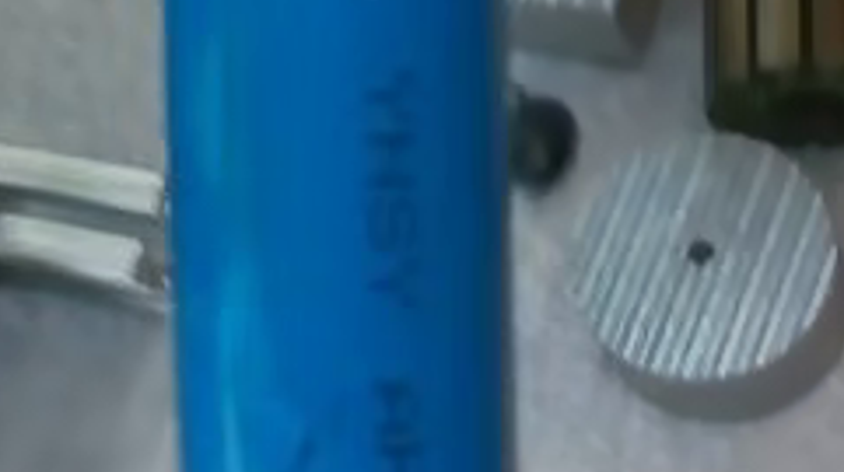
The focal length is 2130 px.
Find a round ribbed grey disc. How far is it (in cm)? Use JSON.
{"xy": [705, 284], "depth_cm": 38.5}
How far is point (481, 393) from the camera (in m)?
0.08
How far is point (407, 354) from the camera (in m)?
0.08
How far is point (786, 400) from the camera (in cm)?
38.9
